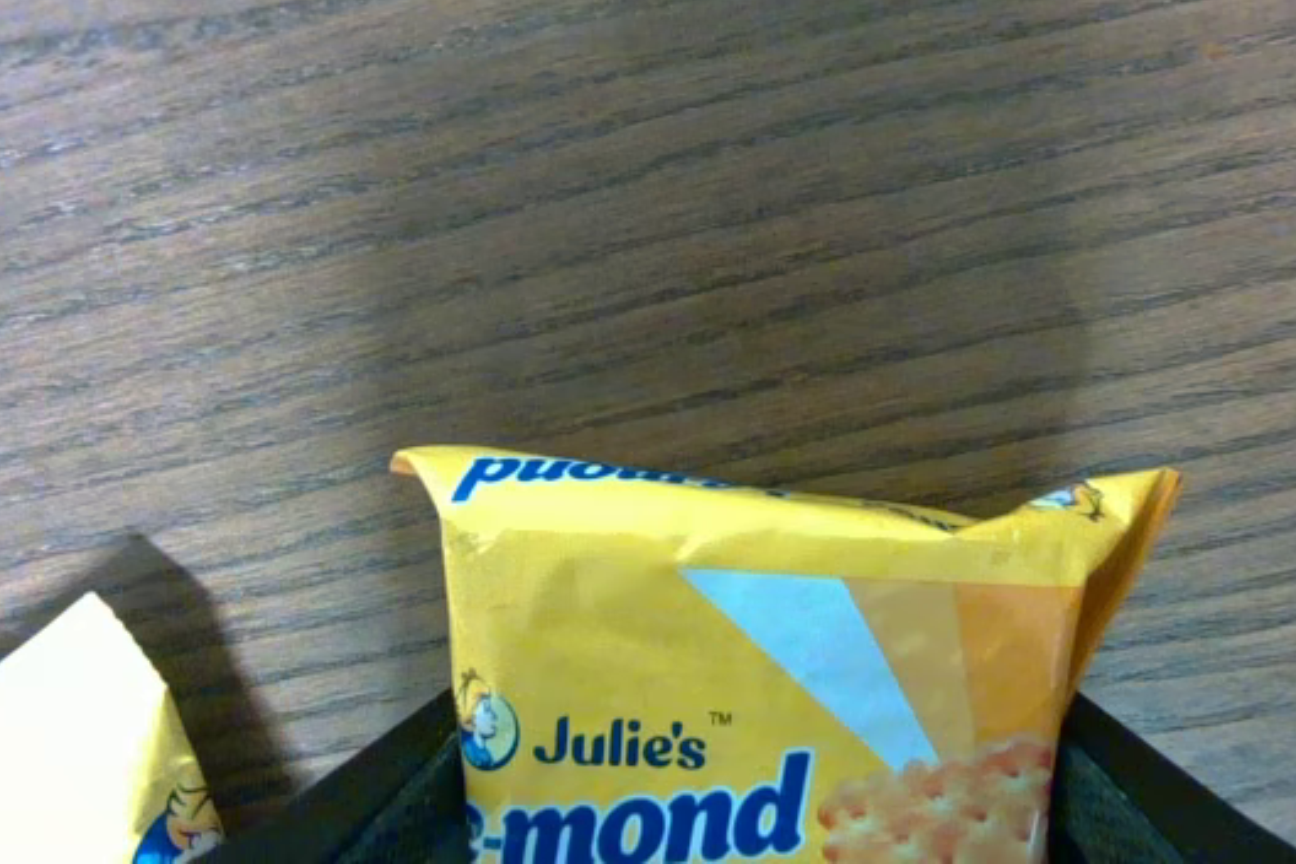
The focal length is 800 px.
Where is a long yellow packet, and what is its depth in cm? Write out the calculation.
Position in the image: (769, 666)
Endpoints: (453, 653), (1079, 676)
Apparent span = √((1079 - 453)² + (676 - 653)²) = 626 px
Physical span ≈ 5.7 cm
Depth = focal length × physical span / apparent span = 800 × 5.7 / 626 = 7.3 cm
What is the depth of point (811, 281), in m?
0.089
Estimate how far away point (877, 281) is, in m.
0.089
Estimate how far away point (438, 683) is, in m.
0.097
